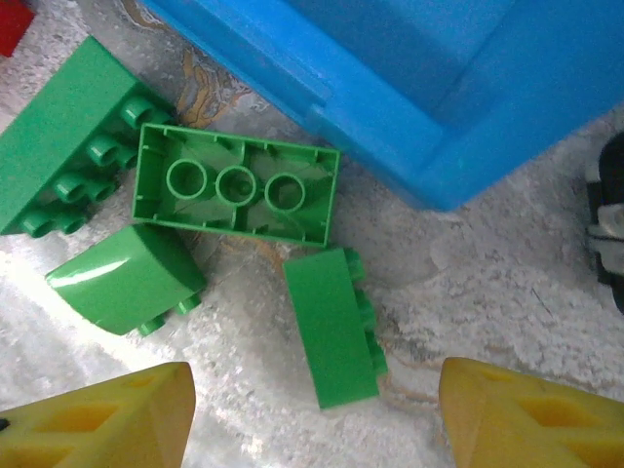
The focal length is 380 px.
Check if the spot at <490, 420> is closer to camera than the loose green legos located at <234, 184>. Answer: yes
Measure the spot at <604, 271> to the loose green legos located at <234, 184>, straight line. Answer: Straight line: 13.0 centimetres.
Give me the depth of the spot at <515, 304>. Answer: The depth is 14.7 centimetres.
